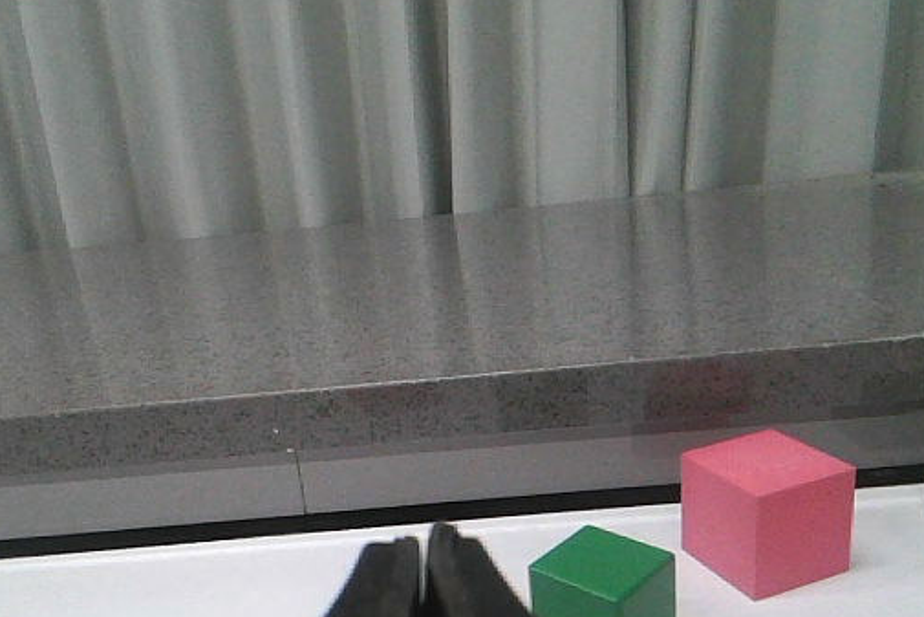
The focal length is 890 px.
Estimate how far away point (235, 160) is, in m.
1.131
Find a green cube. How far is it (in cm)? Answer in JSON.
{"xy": [604, 586], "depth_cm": 39.4}
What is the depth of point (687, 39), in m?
1.054
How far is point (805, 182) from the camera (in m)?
1.080
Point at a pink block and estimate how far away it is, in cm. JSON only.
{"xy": [767, 498], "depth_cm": 43.7}
